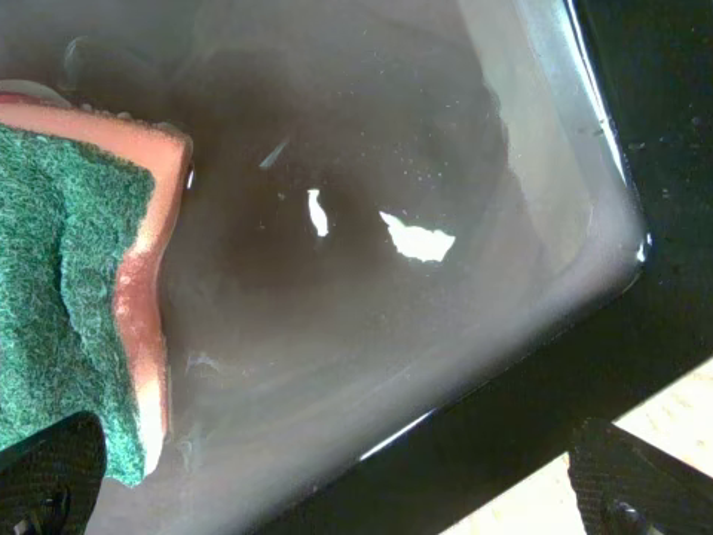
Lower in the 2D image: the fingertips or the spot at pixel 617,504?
In the 2D image, the spot at pixel 617,504 appears lower than the fingertips.

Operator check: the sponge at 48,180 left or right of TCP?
Left!

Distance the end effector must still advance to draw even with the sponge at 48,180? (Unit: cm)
2.2 cm more.

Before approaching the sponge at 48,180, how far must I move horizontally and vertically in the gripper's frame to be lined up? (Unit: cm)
It's 5.7 cm to the left and 4.6 cm up.

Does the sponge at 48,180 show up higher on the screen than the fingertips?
Yes.

